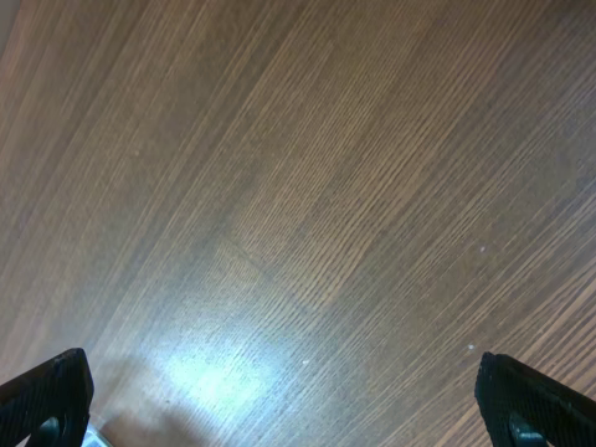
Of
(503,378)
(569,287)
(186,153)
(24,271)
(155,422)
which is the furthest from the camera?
(24,271)

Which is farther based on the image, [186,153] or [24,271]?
[24,271]

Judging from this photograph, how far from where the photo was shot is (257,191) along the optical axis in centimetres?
31.0

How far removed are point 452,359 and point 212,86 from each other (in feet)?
0.876

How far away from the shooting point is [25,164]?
0.382 metres

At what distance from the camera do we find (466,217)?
0.872 ft

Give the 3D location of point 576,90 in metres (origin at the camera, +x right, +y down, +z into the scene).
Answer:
(0.167, -0.080, 0.240)

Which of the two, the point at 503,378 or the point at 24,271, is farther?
the point at 24,271

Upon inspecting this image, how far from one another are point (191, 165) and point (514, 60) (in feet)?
0.786

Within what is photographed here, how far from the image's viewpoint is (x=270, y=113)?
11.84 inches

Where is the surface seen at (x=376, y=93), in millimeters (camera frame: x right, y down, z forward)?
(54, -89, 275)

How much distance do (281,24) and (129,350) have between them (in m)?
0.306

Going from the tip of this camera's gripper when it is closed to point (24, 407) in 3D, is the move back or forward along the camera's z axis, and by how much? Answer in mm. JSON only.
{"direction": "back", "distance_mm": 25}

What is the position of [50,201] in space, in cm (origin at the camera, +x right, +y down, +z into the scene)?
(-23.5, -2.1, 37.7)

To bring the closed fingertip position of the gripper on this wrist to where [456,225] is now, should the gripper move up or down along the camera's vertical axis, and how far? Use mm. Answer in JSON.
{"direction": "up", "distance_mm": 33}

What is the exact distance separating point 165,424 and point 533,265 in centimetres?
32.7

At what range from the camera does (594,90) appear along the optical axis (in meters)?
0.237

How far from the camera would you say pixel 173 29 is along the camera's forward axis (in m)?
0.319

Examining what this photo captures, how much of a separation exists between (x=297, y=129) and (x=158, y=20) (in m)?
0.150

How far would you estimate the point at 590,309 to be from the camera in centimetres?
24.9

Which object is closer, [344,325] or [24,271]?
[344,325]

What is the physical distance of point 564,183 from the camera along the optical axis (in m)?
0.246

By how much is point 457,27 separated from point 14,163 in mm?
406

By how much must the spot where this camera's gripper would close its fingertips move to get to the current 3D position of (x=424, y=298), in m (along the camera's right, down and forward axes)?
(0.088, 0.017, 0.184)

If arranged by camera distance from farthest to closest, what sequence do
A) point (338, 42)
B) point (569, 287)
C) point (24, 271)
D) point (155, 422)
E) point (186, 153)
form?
point (24, 271) → point (155, 422) → point (186, 153) → point (338, 42) → point (569, 287)

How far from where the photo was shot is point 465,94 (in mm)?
259

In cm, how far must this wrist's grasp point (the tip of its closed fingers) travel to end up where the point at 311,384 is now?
23.5
